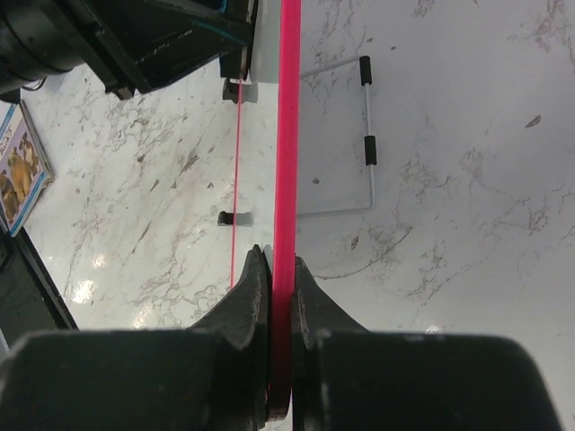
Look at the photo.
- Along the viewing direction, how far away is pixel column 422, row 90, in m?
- approx. 0.320 meters
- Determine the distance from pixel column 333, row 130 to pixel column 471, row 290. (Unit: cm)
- approx. 19.4 centimeters
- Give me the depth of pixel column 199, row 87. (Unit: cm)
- approx. 45.7 centimeters
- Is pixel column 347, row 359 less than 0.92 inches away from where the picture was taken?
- no
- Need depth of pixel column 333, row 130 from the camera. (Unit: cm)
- approx. 35.7 centimeters
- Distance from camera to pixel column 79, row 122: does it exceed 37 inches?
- no
